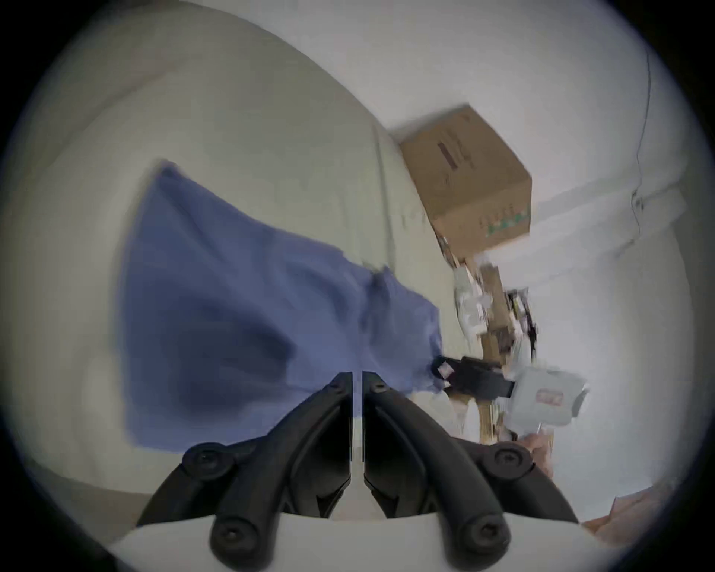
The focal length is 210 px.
### Find the distance between the spot at pixel (223, 128) and the camera.
17.3 centimetres

### depth from camera for the spot at pixel (403, 276)
43.4 centimetres

### Tell me: the spot at pixel (524, 183) or the spot at pixel (375, 128), which is nearer the camera?
the spot at pixel (524, 183)

### Checking: how far is the spot at pixel (274, 305) from my camera right now?
18.5 centimetres

